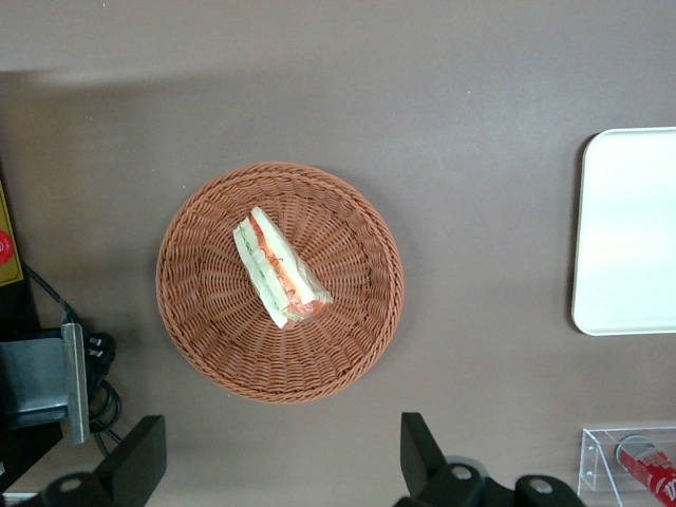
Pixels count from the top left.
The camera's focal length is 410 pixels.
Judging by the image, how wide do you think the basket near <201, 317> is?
about 28.9 centimetres
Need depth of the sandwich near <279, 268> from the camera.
about 43.3 centimetres
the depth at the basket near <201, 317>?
about 52.2 centimetres
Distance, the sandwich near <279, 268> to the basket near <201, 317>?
about 15.8 centimetres
